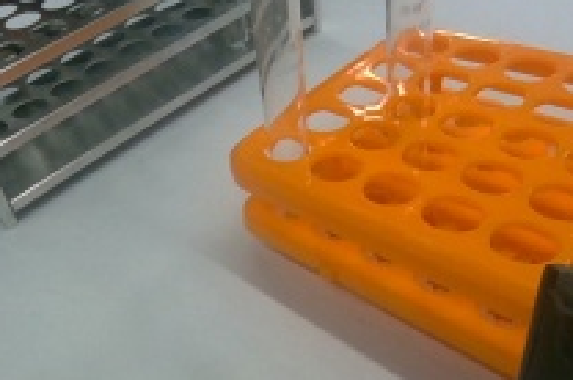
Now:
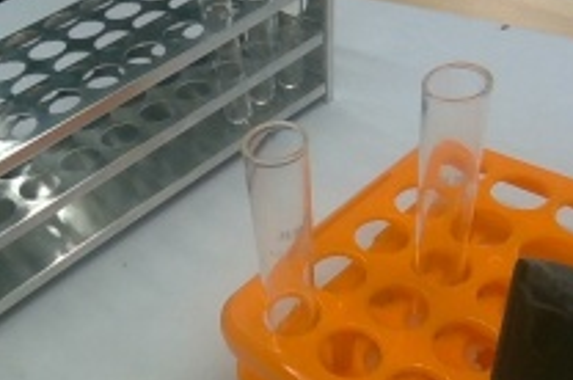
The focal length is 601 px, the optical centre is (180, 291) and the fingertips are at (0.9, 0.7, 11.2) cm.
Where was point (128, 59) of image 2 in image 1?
out of view
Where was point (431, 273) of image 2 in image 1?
[402, 111]
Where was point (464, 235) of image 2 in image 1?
[426, 85]
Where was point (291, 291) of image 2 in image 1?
[289, 134]
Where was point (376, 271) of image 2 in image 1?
[357, 116]
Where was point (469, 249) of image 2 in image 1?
[432, 94]
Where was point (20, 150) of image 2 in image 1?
[54, 45]
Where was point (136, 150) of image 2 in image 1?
[149, 59]
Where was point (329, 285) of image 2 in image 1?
[319, 129]
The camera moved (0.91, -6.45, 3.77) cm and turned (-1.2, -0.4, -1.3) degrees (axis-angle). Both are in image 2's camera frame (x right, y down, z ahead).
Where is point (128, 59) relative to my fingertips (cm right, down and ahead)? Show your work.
In image 1: out of view, so can't triangulate
Depth ≈ 26.6 cm
Right of the camera = (x − centre x) × depth ÷ focal length = (128 − 180) × 26.6 ÷ 601 = -2.3 cm
Down from the camera = (y − centre y) × depth ÷ focal length = (59 − 291) × 26.6 ÷ 601 = -10.3 cm
From the fingertips = (right, down, depth) − fingertips = (-2.3, -10.3, 26.6) − (0.9, 0.7, 11.2) = (-3.2, -11.0, 15.4) cm
Between the fingers? no
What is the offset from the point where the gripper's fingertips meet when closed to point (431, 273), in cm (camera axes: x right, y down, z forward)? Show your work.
In image 1: (402, 111)
Lens distortion: small
Without the rotation = (402, 111) rotated by (1.2, 0.4, 1.3) degrees = (412, 102)
Parallax in y = 102 − 273 = -171 px
Pixels from centre = 102 − 291 = -189 px
Depth = (focal length × move down − pixels from centre × move ahead) ÷ parallax = (601 × (-6.45) − (-189) × 3.77) ÷ (-171) = (-3876.45 − (-712.53)) ÷ (-171) = -3163.92 ÷ (-171) = 18.5 cm
Right of the camera = (x − centre x) × depth ÷ focal length = (431 − 180) × 18.5 ÷ 601 = 7.7 cm
Down from the camera = (y − centre y) × depth ÷ focal length = (273 − 291) × 18.5 ÷ 601 = -0.6 cm
From the fingertips = (right, down, depth) − fingertips = (7.7, -0.6, 18.5) − (0.9, 0.7, 11.2) = (6.8, -1.3, 7.3) cm
Between the fingers? no
